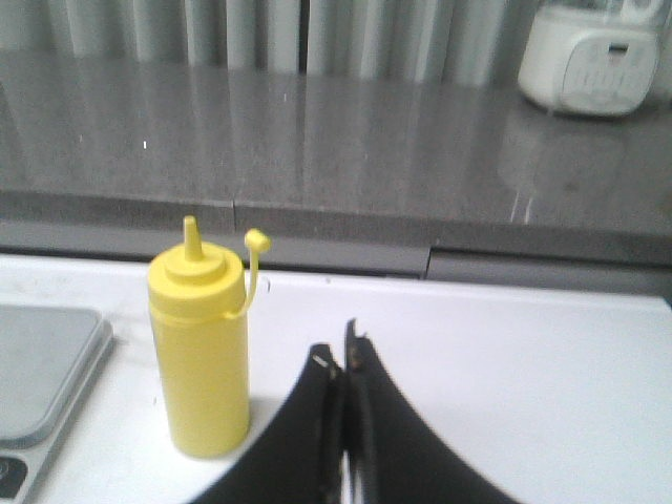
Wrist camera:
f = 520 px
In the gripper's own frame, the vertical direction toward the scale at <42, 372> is down.
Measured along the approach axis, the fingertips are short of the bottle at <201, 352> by 7.4 inches.
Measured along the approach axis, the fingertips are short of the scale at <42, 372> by 9.8 inches.
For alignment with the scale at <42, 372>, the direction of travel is left.
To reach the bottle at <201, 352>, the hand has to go left.
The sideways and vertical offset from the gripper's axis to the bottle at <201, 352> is 3.5 inches left and 4.5 inches down.
